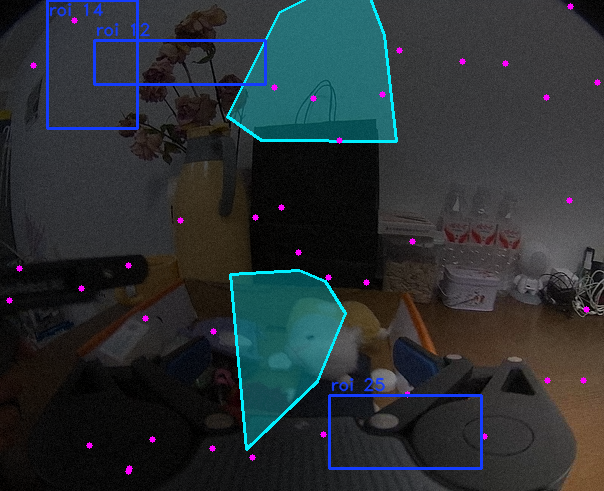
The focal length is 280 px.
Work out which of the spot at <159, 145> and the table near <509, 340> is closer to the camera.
the table near <509, 340>

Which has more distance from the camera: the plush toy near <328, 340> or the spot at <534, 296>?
the spot at <534, 296>

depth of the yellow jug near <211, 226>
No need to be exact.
17 inches

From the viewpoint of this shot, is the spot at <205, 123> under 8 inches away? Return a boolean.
false

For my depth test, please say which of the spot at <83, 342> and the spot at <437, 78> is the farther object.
the spot at <437, 78>

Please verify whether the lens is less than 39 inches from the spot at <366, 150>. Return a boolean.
true

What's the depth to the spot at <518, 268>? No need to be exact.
19 inches

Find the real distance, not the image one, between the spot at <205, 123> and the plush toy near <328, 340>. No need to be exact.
18 inches

